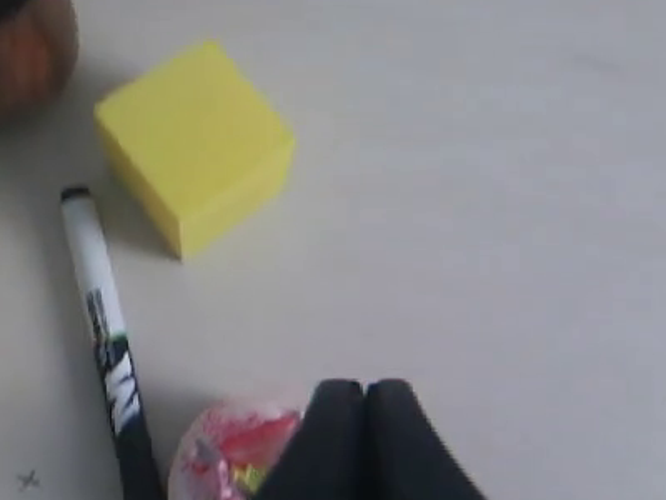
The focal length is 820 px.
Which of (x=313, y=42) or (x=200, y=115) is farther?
(x=313, y=42)

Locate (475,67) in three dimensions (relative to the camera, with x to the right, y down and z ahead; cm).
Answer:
(7.5, -9.5, 42.4)

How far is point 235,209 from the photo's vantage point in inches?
14.21

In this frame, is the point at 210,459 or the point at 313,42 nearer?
the point at 210,459

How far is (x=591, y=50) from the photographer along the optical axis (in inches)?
17.15

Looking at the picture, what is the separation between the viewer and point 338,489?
0.087m

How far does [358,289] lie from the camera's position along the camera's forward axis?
387mm

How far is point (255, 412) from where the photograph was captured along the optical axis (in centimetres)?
32.9

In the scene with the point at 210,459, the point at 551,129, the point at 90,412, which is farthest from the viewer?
the point at 551,129

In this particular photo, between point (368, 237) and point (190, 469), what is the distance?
13.5 centimetres

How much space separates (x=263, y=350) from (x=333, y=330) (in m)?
0.033

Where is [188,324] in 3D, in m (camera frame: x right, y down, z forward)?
(-0.065, 0.033, 0.374)

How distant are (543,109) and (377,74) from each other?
0.293 ft

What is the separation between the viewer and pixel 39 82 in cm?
35.9

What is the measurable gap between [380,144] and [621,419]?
174 mm

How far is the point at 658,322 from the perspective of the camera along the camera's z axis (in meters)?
0.403

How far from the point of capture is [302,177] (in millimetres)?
397

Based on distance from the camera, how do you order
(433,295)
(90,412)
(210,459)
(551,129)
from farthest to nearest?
(551,129), (433,295), (90,412), (210,459)

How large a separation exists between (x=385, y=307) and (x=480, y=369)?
0.053m

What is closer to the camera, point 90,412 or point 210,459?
point 210,459

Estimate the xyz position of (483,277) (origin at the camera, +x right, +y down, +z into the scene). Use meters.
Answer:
(0.073, 0.013, 0.397)

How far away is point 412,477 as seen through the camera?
88mm

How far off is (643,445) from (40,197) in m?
0.301
